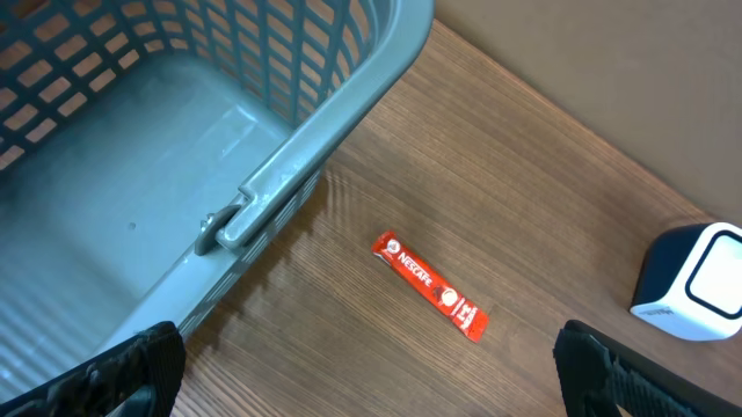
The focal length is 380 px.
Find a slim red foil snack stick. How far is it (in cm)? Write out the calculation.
Pixel: (470, 319)
Edges: (379, 239), (482, 330)
Size in pixels = √((482 − 379)² + (330 − 239)²) = 137 px
True size ≈ 15.5 cm
Distance = focal length × true size / size in pixels = 380 × 15.5 / 137 = 43.0 cm
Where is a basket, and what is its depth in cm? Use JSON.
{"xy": [183, 103], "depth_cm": 41.6}
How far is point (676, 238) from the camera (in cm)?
44.3
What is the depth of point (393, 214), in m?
0.45
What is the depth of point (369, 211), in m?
0.44
